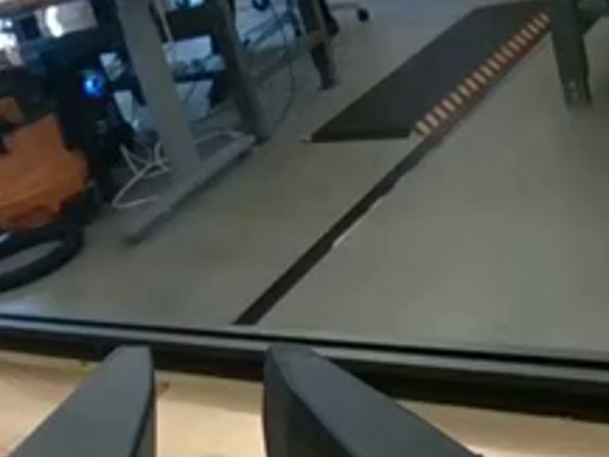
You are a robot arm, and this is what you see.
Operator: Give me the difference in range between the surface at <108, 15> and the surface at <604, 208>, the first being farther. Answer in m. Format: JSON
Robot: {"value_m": 0.99}
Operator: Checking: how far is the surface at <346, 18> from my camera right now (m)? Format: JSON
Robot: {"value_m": 4.98}
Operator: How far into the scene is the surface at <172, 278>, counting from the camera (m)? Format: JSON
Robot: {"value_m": 2.66}
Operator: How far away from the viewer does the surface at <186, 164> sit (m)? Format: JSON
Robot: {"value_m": 3.26}
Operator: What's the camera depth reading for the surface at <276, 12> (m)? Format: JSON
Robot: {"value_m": 4.03}
